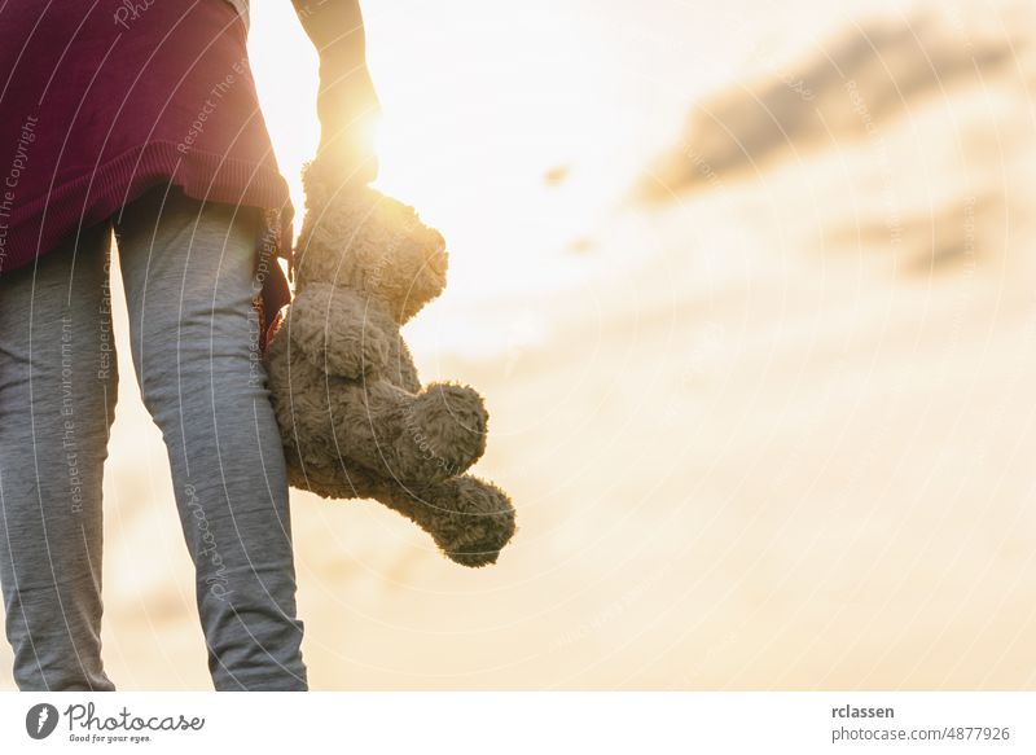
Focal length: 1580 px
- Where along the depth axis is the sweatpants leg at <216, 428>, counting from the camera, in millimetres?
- The depth is 1105 millimetres.
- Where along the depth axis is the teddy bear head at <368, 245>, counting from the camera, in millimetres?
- The depth is 1213 millimetres.
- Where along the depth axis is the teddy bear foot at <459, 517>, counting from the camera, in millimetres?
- The depth is 1178 millimetres.
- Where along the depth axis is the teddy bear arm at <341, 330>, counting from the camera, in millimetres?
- The depth is 1167 millimetres.
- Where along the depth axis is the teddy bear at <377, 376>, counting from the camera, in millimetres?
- The depth is 1179 millimetres.
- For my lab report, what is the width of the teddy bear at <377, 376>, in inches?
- Approximately 5.7 inches.
